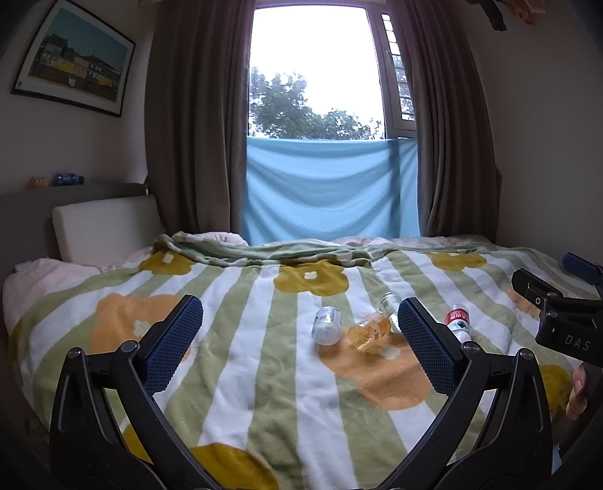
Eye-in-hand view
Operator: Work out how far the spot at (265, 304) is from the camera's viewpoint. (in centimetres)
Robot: About 60.1 cm.
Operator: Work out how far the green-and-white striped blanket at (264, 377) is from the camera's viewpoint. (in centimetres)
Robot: About 34.7 cm.
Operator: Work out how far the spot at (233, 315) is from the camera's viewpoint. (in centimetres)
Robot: About 54.4 cm.
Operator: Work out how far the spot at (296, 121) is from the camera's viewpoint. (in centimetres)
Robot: About 129.0 cm.
